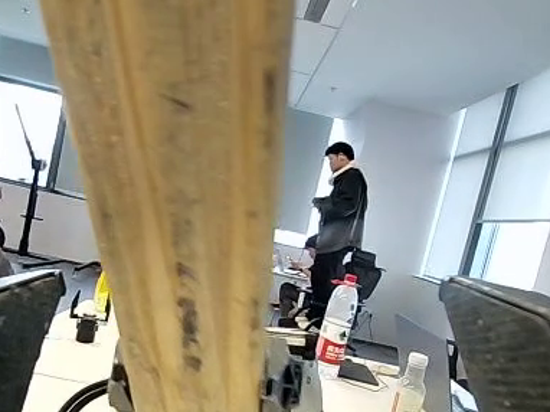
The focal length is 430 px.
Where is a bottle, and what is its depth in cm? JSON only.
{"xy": [343, 303], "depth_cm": 119.6}
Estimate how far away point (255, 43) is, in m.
0.091
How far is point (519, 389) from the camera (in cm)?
7.7
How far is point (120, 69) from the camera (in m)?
0.086
